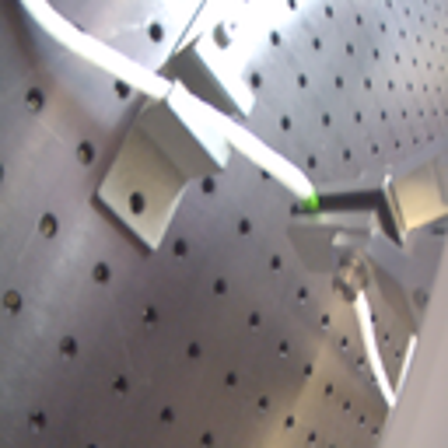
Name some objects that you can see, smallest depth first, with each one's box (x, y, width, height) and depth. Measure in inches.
white cable: [21, 0, 297, 210]; 4.3 in
metal angle bracket: [164, 21, 92, 98]; 5.0 in
metal angle bracket: [98, 84, 133, 164]; 5.3 in

